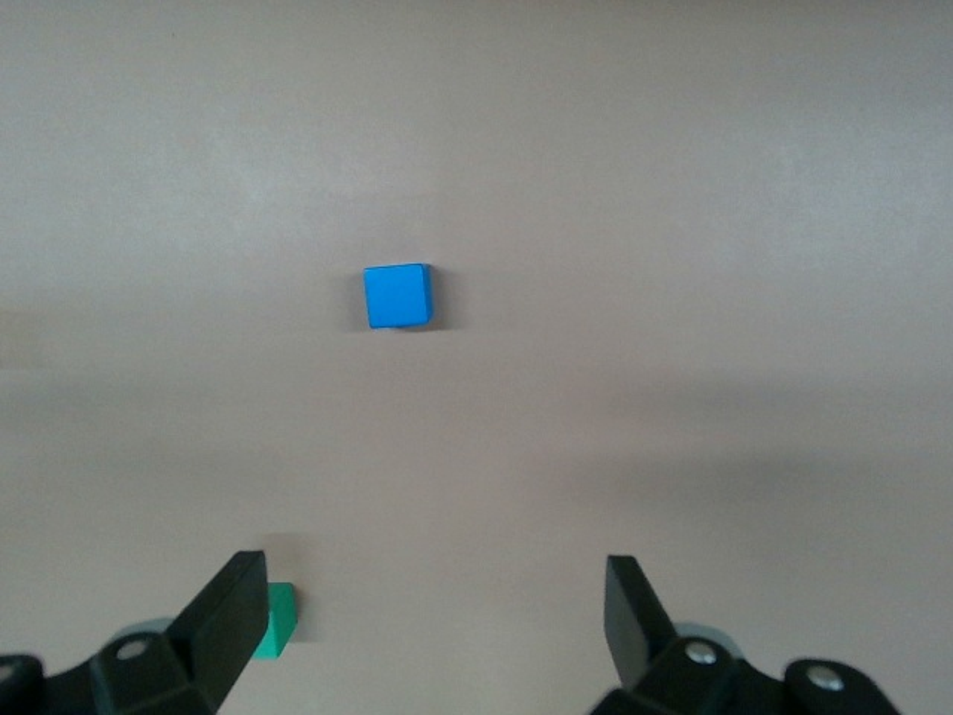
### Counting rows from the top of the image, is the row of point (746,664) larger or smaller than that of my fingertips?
larger

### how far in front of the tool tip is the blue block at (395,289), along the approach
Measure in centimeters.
32.1 cm

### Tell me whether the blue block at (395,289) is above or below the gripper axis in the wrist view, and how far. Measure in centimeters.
8.1 cm up

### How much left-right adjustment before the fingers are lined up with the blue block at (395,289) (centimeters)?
5.6 cm to the left

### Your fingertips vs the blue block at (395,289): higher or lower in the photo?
lower

